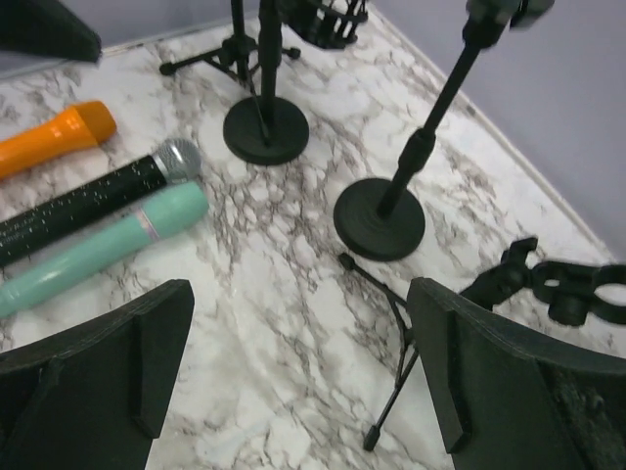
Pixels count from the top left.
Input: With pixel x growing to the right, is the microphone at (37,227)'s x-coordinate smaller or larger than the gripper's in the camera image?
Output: smaller
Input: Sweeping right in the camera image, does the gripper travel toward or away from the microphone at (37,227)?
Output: away from
